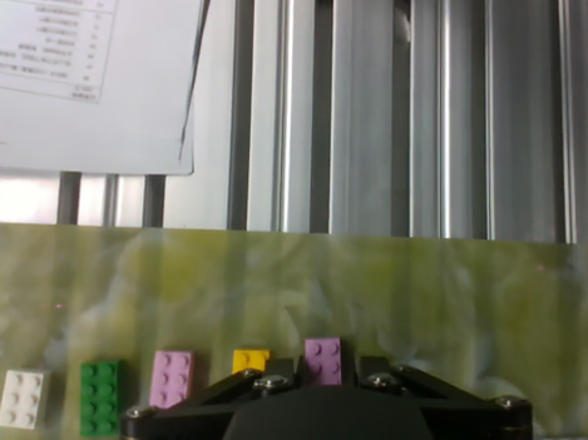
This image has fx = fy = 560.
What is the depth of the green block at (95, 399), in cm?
23.6
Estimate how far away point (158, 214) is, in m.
0.274
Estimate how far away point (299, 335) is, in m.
0.267
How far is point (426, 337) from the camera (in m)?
0.269
